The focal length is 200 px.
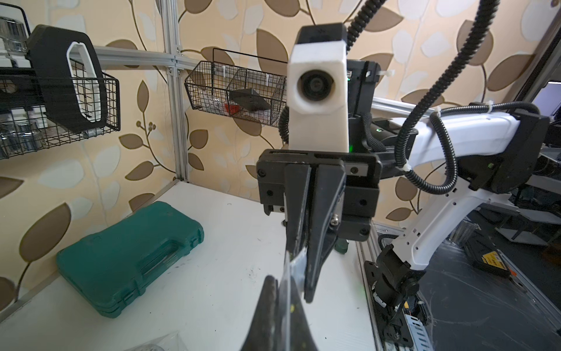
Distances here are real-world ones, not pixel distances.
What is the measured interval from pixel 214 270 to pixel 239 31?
2.139ft

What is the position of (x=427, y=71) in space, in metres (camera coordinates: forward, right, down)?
(0.557, 0.421, -0.276)

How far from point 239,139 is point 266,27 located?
1.163ft

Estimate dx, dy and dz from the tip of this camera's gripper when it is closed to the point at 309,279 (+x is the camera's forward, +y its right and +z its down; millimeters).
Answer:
(23, 18, 8)

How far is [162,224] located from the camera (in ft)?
1.72

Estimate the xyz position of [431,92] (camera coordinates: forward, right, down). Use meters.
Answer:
(0.168, 0.131, -0.066)

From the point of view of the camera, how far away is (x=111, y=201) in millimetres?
558

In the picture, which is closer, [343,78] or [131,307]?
[343,78]

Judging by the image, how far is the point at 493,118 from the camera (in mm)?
276

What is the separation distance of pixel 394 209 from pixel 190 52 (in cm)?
90.6

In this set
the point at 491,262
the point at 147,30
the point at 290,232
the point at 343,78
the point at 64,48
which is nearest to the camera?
the point at 343,78

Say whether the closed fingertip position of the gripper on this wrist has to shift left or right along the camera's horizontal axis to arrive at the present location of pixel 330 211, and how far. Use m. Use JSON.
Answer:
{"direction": "right", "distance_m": 0.035}

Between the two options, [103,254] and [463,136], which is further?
[103,254]

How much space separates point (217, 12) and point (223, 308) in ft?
2.48

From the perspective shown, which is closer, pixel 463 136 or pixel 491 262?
pixel 463 136

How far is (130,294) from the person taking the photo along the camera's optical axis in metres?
0.39

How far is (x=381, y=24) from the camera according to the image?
1.742 ft

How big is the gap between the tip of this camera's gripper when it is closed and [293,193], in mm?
63

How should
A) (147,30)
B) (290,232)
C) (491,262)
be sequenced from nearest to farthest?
(290,232) < (147,30) < (491,262)

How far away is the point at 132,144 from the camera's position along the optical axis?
0.59 meters

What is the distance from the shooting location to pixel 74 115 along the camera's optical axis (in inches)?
11.43

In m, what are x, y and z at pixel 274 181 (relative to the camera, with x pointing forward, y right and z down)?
(0.169, -0.004, 0.005)

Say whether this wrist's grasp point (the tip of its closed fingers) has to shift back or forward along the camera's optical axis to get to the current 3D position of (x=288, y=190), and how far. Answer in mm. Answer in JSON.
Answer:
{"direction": "forward", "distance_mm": 53}

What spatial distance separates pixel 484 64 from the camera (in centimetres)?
52.7

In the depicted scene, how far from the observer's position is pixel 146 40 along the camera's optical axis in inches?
22.11

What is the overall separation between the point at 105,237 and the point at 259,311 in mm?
572

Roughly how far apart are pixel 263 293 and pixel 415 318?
592 millimetres
